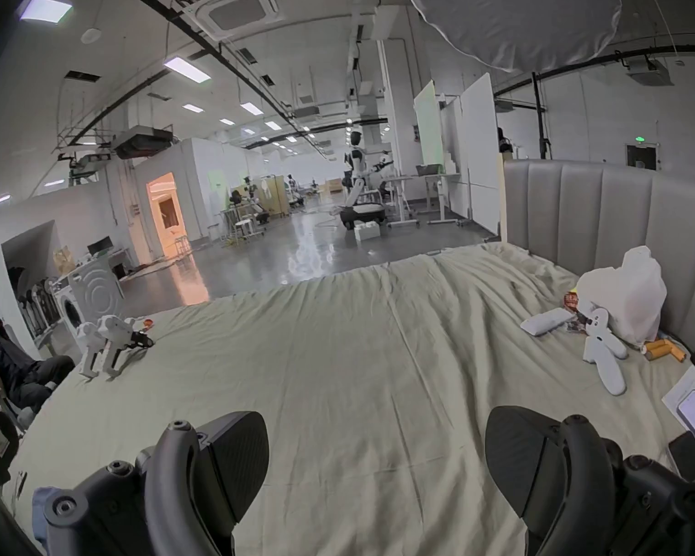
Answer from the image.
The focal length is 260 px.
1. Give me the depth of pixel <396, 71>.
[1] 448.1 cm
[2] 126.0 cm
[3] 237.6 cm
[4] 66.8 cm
1
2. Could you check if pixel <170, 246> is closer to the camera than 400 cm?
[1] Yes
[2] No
2
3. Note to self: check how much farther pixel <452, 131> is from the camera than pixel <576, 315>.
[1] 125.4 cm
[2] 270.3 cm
2
